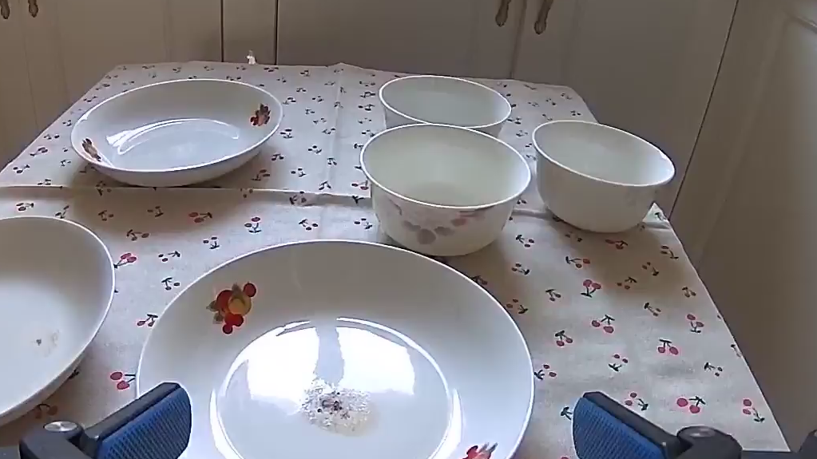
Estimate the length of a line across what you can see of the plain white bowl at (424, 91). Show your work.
Physical span ≈ 11.1 cm
Opposite edges: (379, 99), (510, 109)
Apparent span = √((510 - 379)² + (109 - 99)²) = 131 px
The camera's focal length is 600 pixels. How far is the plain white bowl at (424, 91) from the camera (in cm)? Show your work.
Depth = focal length × physical span / apparent span = 600 × 11.1 / 131 = 50.8 cm
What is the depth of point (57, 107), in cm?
92.5
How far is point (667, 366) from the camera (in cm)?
31.3
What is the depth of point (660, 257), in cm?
40.3
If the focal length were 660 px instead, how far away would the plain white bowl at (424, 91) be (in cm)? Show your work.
Depth = focal length × physical span / apparent span = 660 × 11.1 / 131 = 55.9 cm
